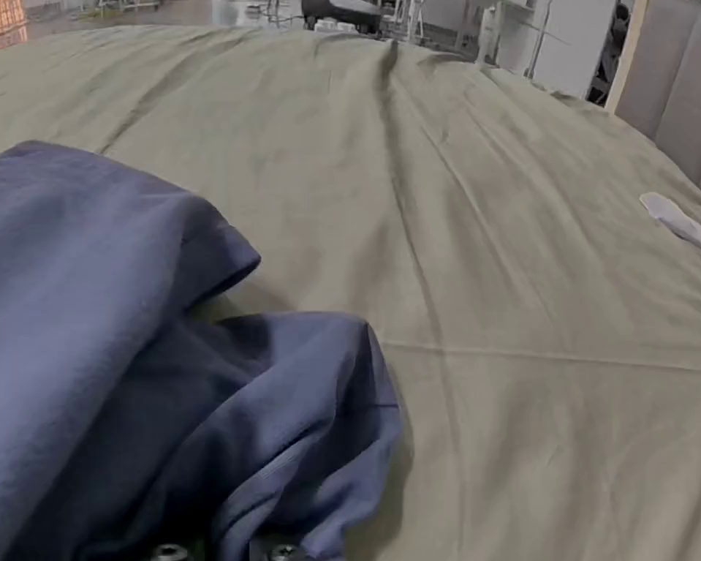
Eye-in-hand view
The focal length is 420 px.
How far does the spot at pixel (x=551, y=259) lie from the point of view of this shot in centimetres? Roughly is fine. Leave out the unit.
26

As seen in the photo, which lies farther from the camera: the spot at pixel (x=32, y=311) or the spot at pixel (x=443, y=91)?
spot at pixel (x=443, y=91)

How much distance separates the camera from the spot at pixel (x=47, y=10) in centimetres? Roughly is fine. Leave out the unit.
432

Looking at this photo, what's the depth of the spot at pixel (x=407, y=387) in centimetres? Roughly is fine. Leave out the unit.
16

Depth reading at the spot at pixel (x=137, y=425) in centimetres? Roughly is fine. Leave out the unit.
9

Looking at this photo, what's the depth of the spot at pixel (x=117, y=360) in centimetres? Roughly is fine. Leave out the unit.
9

